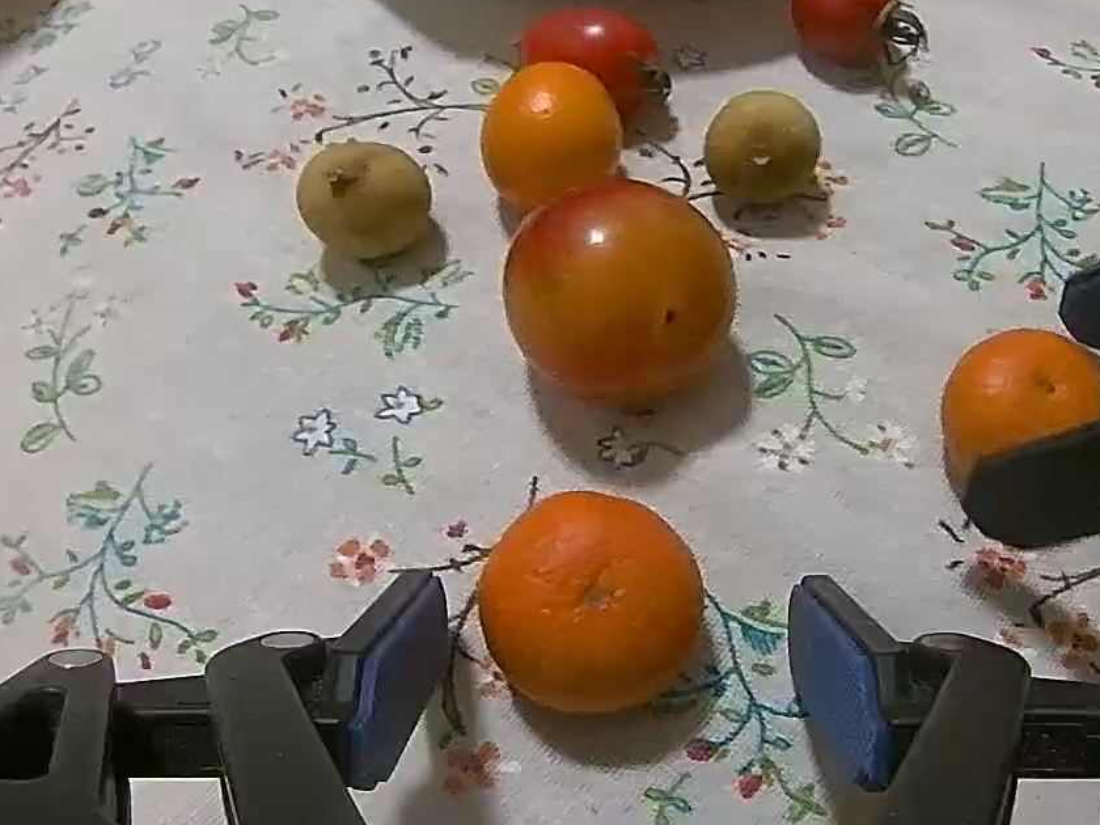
The mandarin at (x=589, y=600) has a width of 0.034m.
Relative to the camera, the cherry tomato at (x=593, y=47) sits at a depth of 0.225m.
The mandarin at (x=589, y=600) lies at roughly 0.135m from the camera.
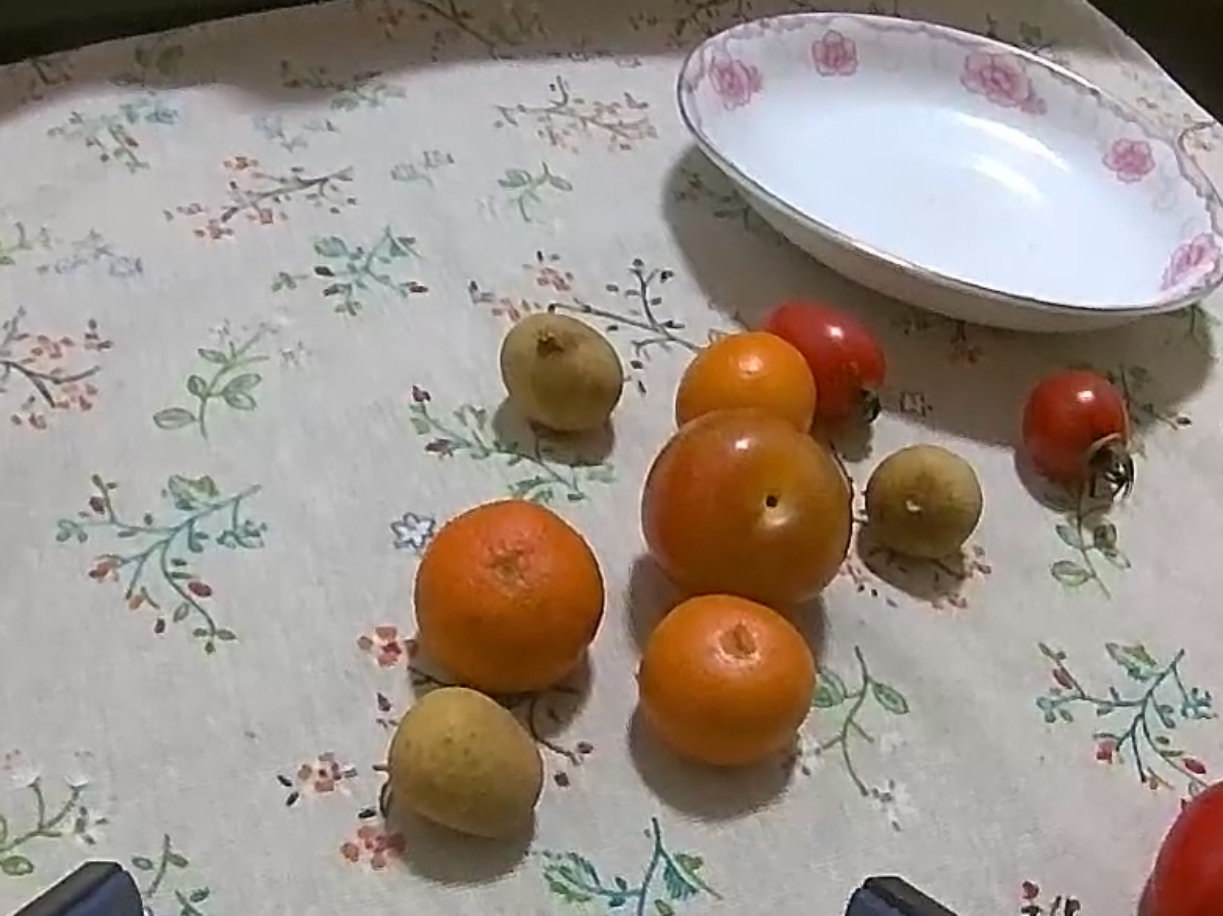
The large reddish-orange plum at (x=748, y=507) has a width of 0.042m.
Relative to the camera, the large reddish-orange plum at (x=748, y=507) sits at a depth of 0.218m.
The shallow white dish at (x=818, y=58) lies at roughly 0.377m from the camera.
